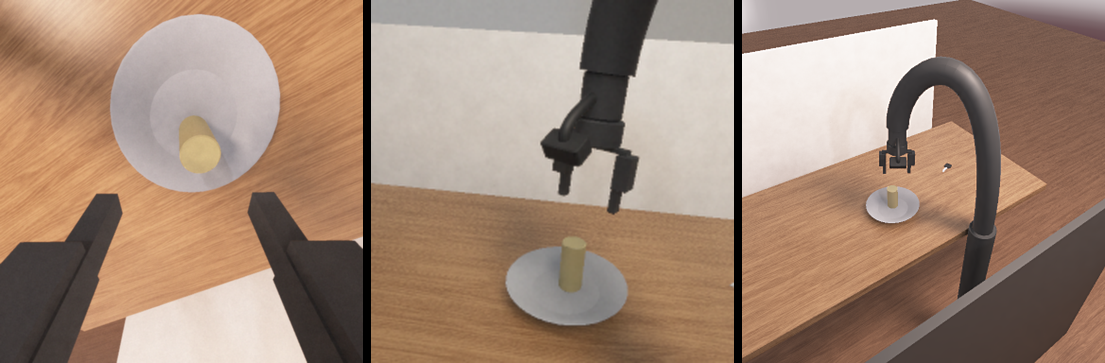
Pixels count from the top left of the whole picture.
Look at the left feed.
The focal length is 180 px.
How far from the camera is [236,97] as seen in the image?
0.204 metres

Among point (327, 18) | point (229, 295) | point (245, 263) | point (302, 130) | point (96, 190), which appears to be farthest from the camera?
point (229, 295)

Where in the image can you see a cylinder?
(198,145)

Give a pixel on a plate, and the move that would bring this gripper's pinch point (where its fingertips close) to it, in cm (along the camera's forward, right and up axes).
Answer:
(197, 84), offset (10.1, 1.6, 11.5)

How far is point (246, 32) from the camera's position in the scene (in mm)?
160

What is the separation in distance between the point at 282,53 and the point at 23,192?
37.7 centimetres

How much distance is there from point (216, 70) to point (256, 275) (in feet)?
1.837

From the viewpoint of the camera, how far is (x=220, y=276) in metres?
0.393

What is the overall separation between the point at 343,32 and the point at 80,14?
25.4 cm

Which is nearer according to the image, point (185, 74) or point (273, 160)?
point (185, 74)

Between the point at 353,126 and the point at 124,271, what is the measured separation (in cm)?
44.5

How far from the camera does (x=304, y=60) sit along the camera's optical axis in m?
0.191

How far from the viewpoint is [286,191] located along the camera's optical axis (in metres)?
0.279

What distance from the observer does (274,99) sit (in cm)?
19.0

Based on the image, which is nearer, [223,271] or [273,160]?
[273,160]

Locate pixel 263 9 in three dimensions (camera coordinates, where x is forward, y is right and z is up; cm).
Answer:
(17.0, 7.6, 16.0)

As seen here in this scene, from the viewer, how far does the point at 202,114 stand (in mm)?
214

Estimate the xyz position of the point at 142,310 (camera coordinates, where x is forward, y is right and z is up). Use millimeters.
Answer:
(464, -98, -327)

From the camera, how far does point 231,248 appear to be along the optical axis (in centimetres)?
34.6
